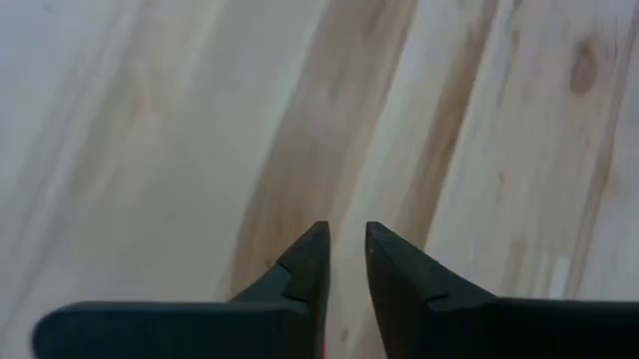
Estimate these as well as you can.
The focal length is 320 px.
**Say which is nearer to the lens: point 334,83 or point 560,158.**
Point 334,83

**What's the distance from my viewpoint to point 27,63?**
About 12.8 cm

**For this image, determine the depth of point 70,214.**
About 12.9 cm

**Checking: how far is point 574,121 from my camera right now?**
About 18.4 cm

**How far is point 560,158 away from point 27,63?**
About 26.0 cm

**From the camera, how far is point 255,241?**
About 14.3 cm

